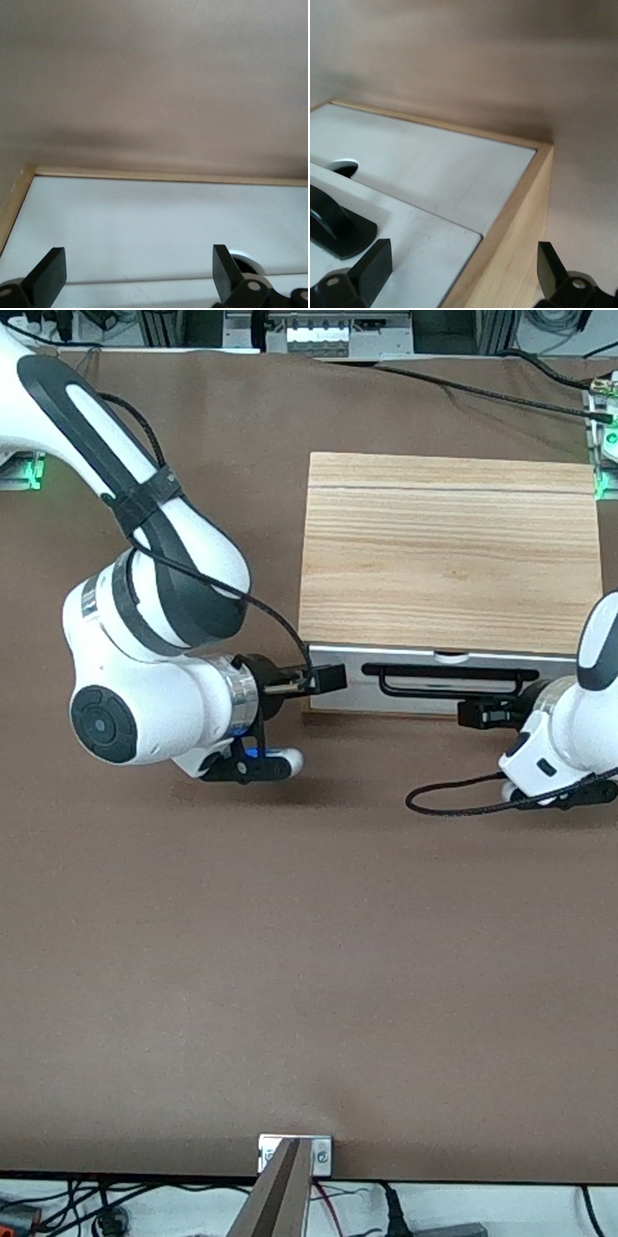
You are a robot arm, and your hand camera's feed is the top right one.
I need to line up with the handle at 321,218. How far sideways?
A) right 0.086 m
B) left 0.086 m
B
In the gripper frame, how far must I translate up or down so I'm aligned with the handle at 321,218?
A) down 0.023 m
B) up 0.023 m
B
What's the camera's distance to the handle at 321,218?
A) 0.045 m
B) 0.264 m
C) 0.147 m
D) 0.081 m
C
